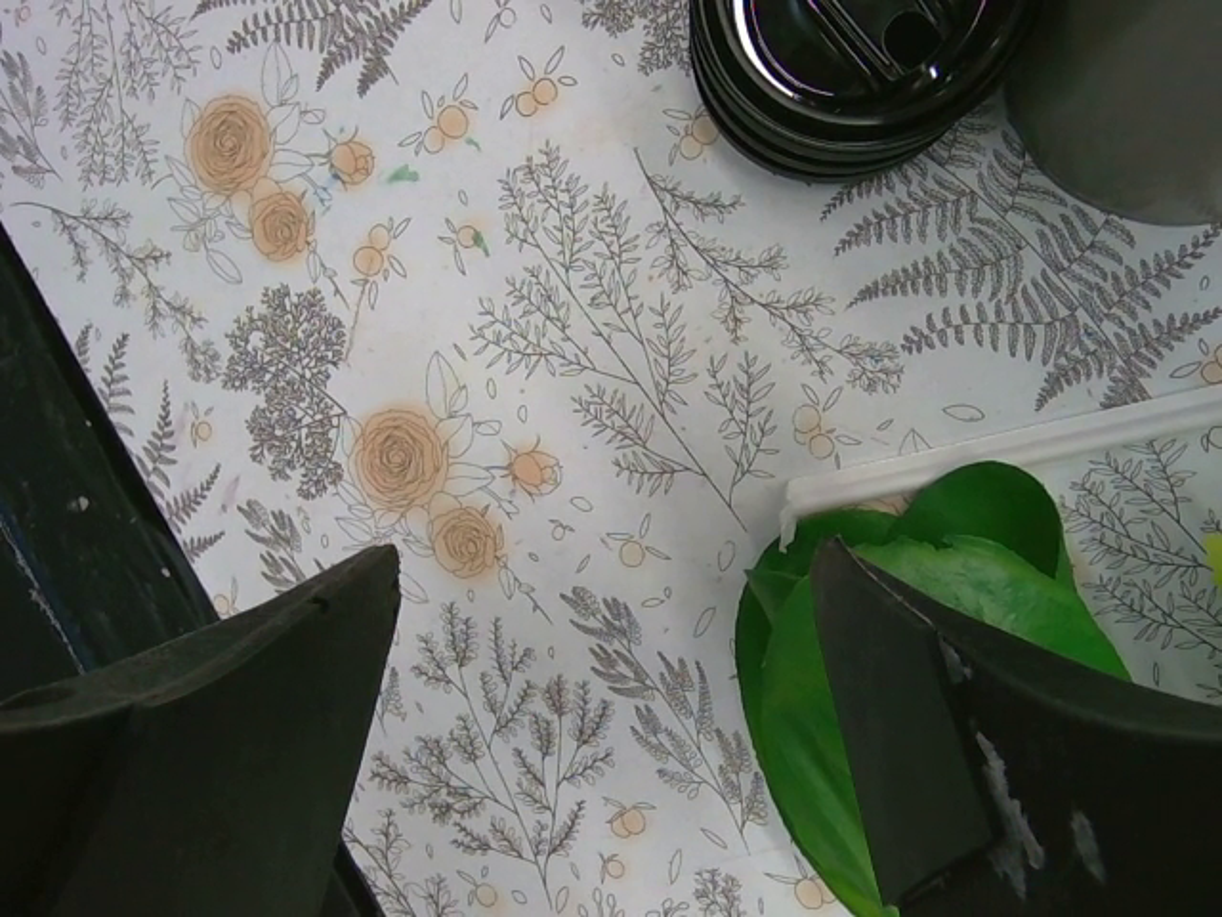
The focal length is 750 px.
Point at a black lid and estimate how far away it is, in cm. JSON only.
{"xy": [821, 86], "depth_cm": 20.3}
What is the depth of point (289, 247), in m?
0.297
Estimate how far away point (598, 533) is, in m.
0.273
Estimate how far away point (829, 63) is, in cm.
20.3
